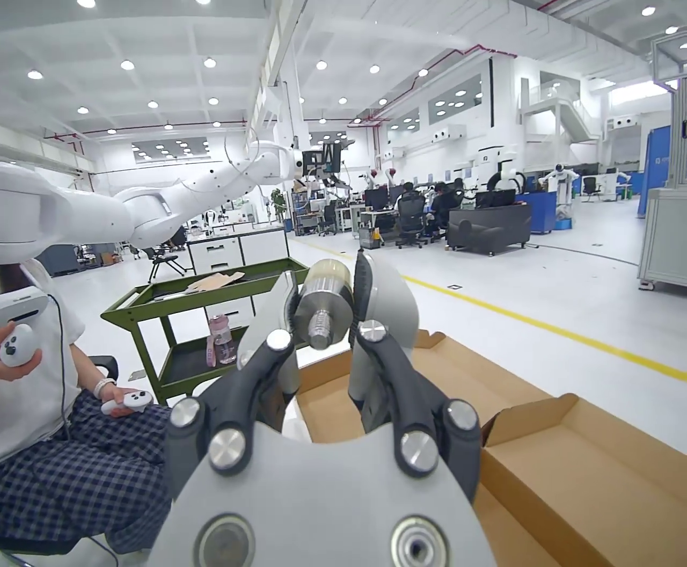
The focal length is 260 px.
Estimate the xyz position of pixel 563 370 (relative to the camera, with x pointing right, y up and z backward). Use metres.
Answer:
(1.283, -0.534, -1.335)

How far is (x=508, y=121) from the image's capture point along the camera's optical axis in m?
5.179

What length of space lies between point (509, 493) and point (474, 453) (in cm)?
40.4

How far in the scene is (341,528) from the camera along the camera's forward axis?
0.150 feet

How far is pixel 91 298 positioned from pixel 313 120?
20.634ft

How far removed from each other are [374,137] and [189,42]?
15.516ft

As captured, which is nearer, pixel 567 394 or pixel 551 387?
pixel 567 394

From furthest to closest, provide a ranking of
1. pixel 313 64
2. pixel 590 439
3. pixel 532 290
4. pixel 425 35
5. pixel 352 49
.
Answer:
1. pixel 313 64
2. pixel 352 49
3. pixel 425 35
4. pixel 532 290
5. pixel 590 439

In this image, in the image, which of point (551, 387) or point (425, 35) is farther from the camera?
point (425, 35)

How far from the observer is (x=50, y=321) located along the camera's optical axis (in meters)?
0.616

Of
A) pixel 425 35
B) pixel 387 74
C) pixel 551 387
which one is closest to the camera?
pixel 551 387

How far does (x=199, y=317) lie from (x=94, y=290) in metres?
2.797

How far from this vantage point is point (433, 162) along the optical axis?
6585mm

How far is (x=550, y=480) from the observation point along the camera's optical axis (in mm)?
298

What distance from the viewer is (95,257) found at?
18.459 feet

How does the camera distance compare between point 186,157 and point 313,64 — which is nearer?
point 313,64

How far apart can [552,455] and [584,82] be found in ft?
27.516

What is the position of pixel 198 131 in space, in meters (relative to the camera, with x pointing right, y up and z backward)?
(-3.733, 3.951, -6.913)

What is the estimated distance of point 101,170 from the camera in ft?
21.318

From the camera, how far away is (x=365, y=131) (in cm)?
707.2

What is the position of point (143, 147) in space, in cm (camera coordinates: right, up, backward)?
(-512.4, 342.2, -666.4)

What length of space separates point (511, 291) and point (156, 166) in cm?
832.4

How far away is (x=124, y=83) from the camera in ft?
15.692
